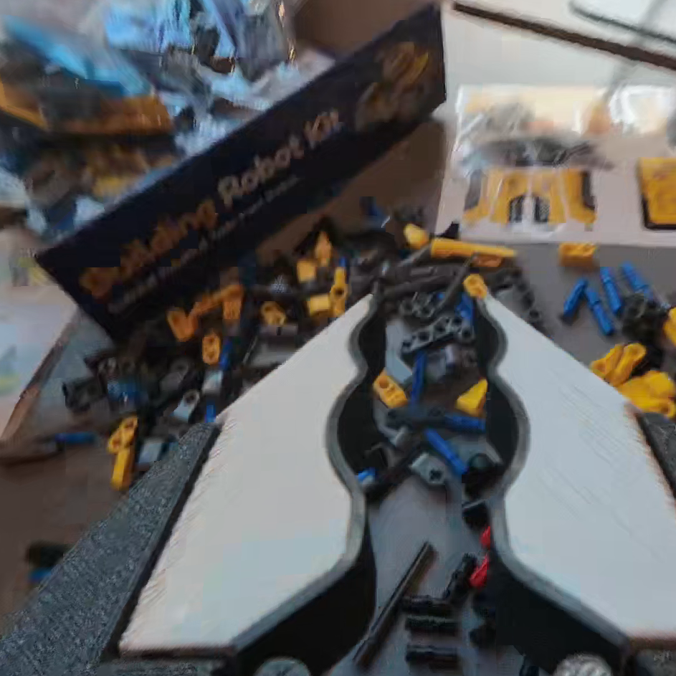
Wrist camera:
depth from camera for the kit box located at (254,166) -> approx. 0.275 m
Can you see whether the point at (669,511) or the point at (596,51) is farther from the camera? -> the point at (596,51)
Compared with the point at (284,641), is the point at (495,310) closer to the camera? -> no
